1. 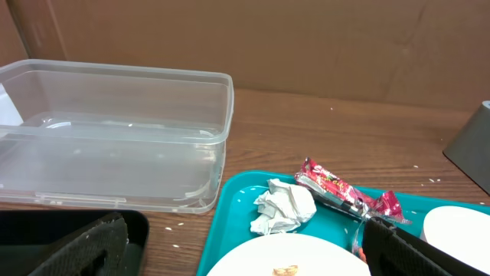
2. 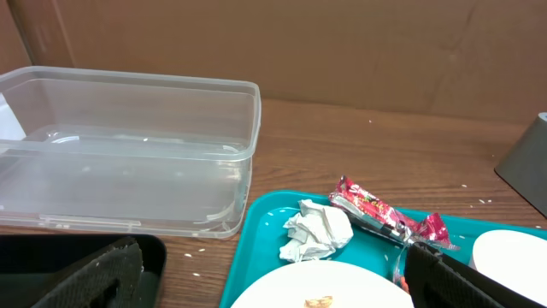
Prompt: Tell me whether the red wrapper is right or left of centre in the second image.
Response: right

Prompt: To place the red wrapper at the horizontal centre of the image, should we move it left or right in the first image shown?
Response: left

